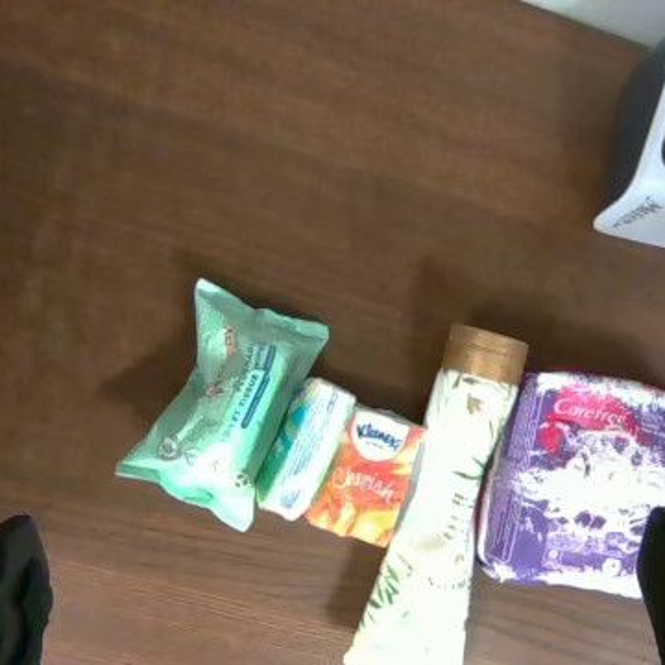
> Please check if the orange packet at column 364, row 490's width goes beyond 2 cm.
Yes
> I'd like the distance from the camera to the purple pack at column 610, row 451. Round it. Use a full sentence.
The range from the camera to the purple pack at column 610, row 451 is 34 cm.
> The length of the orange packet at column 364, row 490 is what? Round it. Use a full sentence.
The physical length of the orange packet at column 364, row 490 comes to roughly 7 cm.
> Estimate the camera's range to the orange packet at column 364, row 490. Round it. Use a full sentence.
The photo places the orange packet at column 364, row 490 at a depth of 35 cm.
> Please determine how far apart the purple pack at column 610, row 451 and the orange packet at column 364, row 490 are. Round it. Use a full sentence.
The distance separating the purple pack at column 610, row 451 and the orange packet at column 364, row 490 is roughly 14 cm.
